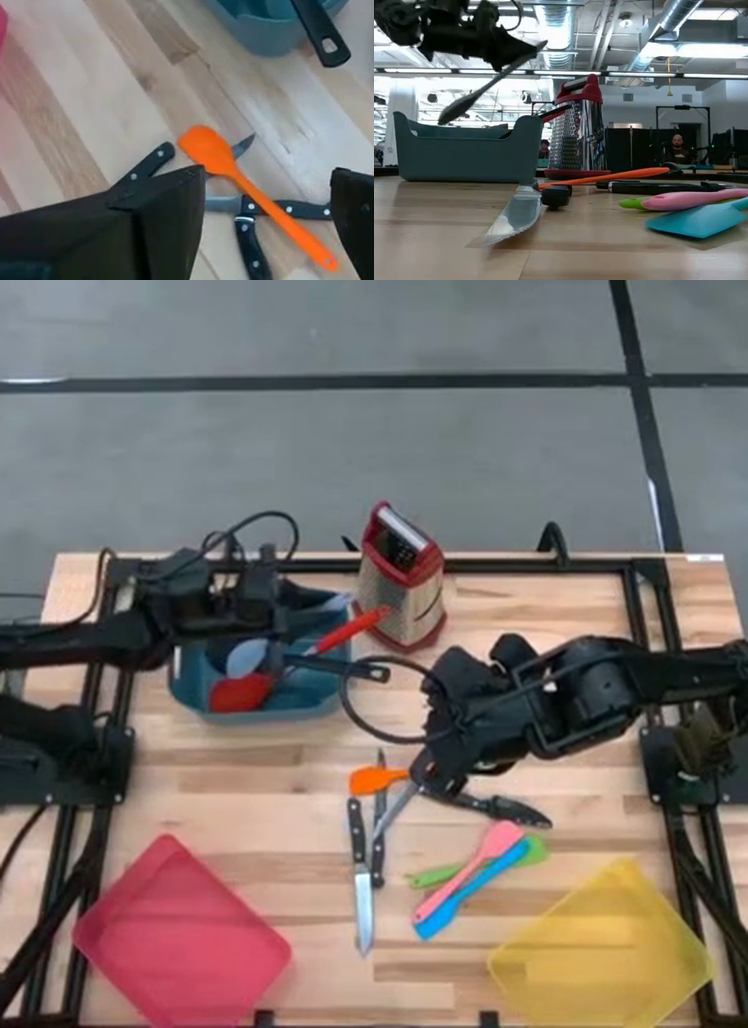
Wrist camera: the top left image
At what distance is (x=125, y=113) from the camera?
457 mm

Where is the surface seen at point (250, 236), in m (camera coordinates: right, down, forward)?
(0.066, 0.098, 0.398)

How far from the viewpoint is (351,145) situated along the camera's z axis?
1.371 ft

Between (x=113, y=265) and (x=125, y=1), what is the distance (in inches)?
18.85

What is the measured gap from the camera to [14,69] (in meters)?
0.485

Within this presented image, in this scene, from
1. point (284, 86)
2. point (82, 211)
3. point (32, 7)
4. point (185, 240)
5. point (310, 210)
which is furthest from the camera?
point (32, 7)

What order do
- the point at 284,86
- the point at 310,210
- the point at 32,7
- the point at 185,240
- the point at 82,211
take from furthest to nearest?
the point at 32,7 → the point at 284,86 → the point at 310,210 → the point at 185,240 → the point at 82,211

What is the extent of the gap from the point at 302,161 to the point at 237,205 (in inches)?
3.41

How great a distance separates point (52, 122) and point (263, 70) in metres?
0.251

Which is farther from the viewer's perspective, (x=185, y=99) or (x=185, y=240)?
(x=185, y=99)

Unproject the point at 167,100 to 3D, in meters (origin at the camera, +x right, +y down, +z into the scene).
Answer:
(-0.021, -0.046, 0.455)

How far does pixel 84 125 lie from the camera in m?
0.459

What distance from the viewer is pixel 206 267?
16.08 inches

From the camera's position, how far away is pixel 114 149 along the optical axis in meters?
0.448

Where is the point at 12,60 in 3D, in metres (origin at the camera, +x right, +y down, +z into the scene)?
(-0.207, -0.096, 0.489)

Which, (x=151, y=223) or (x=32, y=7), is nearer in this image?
(x=151, y=223)

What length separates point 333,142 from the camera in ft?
1.381

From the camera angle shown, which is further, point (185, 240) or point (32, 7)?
point (32, 7)

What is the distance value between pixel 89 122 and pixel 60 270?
0.429 metres

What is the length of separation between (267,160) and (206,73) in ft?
0.408

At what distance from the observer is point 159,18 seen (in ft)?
1.574

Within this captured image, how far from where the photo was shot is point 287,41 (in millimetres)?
393

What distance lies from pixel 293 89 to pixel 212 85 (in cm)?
9.5
